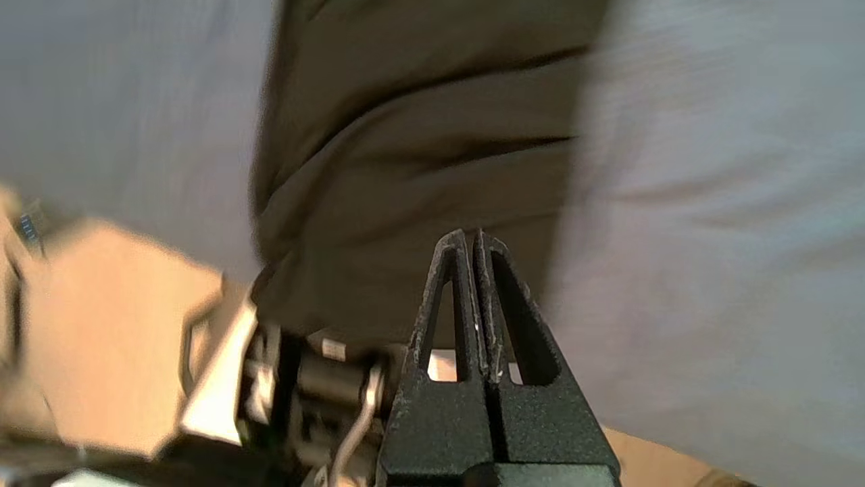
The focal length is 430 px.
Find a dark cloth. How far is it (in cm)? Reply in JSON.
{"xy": [415, 144], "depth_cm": 31.0}
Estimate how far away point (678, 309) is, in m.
0.34
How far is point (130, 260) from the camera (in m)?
1.08
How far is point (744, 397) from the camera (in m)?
0.34
